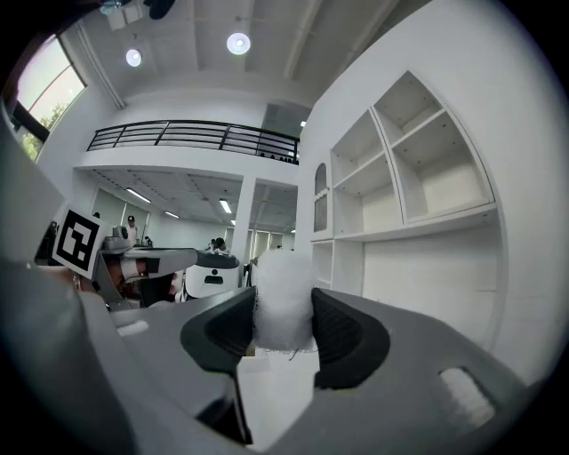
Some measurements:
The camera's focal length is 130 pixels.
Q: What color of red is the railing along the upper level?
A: It's black, not red.
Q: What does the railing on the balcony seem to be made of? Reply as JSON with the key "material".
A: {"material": "metal"}
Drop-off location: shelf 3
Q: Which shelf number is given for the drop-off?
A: Shelf 3
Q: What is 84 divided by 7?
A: 12
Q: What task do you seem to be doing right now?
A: I seem to be holding a soft-looking white object in my gripper, perhaps to move it somewhere.
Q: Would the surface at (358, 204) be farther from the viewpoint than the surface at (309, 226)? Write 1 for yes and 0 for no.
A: 0
